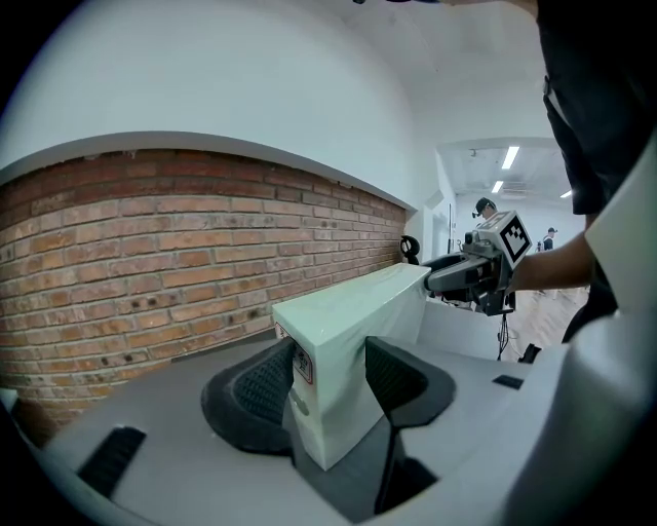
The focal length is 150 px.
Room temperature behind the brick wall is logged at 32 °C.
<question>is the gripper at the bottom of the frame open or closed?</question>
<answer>It's partly open, with its black fingers spread on either side of a pale box.</answer>
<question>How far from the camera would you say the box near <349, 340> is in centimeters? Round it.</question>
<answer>9</answer>
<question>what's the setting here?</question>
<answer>An indoor room with white walls and a section of exposed brick.</answer>
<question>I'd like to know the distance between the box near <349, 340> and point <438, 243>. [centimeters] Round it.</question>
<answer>296</answer>
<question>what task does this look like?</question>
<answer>Handling a box with two grippers</answer>
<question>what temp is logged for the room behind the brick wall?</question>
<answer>It's logged at 32 °C.</answer>
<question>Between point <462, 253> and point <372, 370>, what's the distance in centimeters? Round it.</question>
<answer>28</answer>
